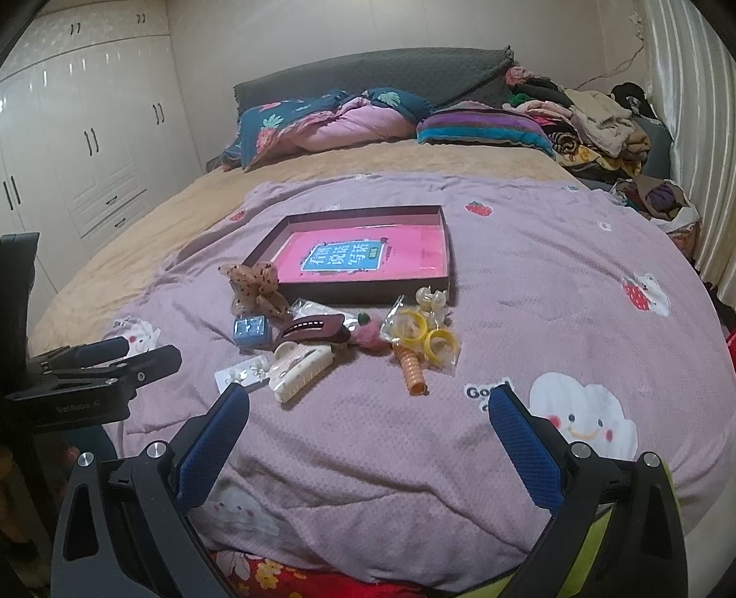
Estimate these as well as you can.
closest to cam between point (x=418, y=237) and point (x=460, y=545)?
Answer:
Point (x=460, y=545)
closest to cam between the dotted bow near (x=254, y=288) and point (x=313, y=267)?
Answer:
The dotted bow near (x=254, y=288)
closest to cam between the shallow brown box near (x=447, y=259) and the bag near (x=427, y=338)?
Answer:
The bag
closest to cam between the earring card near (x=242, y=374) and point (x=371, y=257)?
Answer:
The earring card near (x=242, y=374)
closest to cam between point (x=518, y=303) and point (x=222, y=285)?
Answer:
Point (x=518, y=303)
Guess how far the blue box near (x=251, y=331) is from the lens.
Answer:
About 327 millimeters
From this vantage point, how far off is the maroon clip near (x=317, y=329)?
Answer:
About 309 millimeters
In this picture, how far from the camera is point (x=475, y=171)?
Answer:
About 780 millimeters
